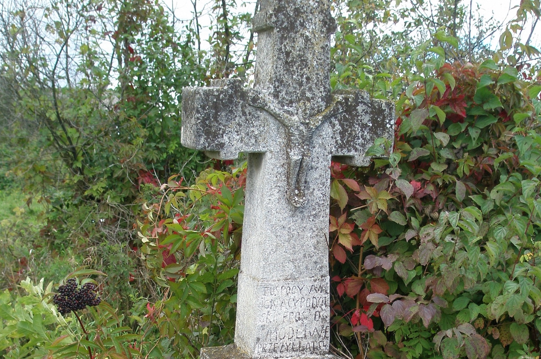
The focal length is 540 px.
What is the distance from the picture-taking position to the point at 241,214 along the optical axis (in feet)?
9.40

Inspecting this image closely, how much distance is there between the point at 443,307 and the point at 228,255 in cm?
125

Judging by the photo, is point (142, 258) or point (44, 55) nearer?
point (142, 258)

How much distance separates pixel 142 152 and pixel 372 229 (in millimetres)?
3462

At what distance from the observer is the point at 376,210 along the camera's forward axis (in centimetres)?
263

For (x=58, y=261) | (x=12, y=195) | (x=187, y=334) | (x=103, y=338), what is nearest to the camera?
(x=103, y=338)

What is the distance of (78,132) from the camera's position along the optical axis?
5.75 metres

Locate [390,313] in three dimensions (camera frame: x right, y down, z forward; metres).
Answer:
(0.55, 0.62, 2.50)

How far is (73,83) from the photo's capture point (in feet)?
20.0

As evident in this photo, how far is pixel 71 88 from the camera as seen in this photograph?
5.99 m

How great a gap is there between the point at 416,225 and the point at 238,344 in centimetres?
105

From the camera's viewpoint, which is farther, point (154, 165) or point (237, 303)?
point (154, 165)

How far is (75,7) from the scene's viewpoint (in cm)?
587

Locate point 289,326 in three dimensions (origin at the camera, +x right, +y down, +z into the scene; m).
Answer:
(0.09, 0.69, 2.56)

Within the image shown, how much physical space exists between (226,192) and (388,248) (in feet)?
2.97

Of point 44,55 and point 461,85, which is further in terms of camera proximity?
point 44,55

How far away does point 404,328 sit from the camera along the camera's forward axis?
2658 mm

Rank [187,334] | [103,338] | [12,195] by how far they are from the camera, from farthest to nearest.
[12,195], [187,334], [103,338]

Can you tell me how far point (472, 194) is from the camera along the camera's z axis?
280 cm

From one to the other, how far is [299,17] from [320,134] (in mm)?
548

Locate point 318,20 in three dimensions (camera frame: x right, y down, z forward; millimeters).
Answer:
(221, -733, 2489)

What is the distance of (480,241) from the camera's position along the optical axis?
2.71 metres

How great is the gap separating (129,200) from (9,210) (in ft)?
13.3
